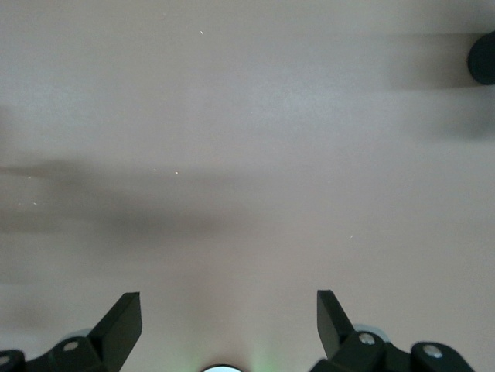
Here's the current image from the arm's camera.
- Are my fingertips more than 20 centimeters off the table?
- yes
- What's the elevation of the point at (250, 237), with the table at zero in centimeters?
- 0.0 centimeters
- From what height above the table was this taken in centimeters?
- 61.2 centimeters
